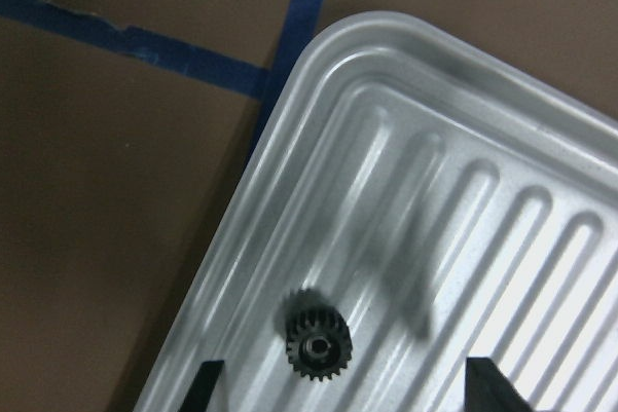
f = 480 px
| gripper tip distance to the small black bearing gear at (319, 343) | 14 mm |
